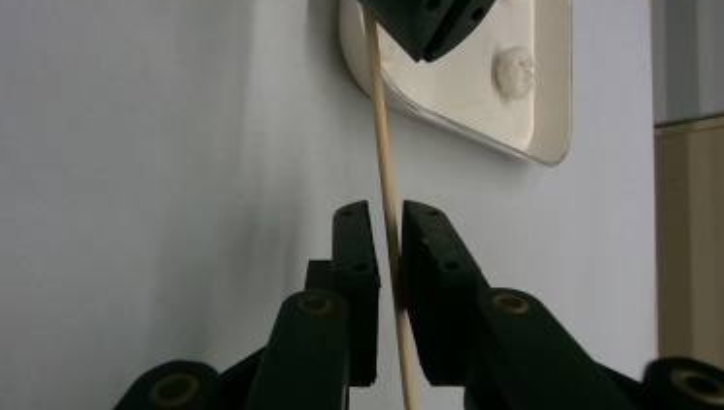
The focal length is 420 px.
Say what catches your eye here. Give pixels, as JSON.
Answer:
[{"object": "skewer", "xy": [379, 123]}]

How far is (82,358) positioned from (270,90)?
8.1 centimetres

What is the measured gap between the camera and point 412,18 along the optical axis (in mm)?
71

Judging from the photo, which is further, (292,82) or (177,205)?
(292,82)

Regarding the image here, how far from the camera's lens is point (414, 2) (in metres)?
0.069

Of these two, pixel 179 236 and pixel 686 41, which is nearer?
pixel 179 236

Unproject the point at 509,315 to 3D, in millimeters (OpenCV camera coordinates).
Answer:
(21, 16, 61)

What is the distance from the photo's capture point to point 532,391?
48 mm

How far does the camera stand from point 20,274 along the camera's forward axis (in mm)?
79

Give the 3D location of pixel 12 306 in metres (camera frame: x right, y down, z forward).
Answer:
(-0.067, 0.019, 0.078)

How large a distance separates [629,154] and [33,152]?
38.8 centimetres

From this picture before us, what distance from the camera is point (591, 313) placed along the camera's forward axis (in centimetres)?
27.5

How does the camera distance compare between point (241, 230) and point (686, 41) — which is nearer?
point (241, 230)

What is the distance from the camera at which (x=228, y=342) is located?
0.353 ft

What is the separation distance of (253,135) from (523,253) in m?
0.158

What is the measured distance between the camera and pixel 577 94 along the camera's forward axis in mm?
279

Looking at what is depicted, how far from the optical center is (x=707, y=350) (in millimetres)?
1168

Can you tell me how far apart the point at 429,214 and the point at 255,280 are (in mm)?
54
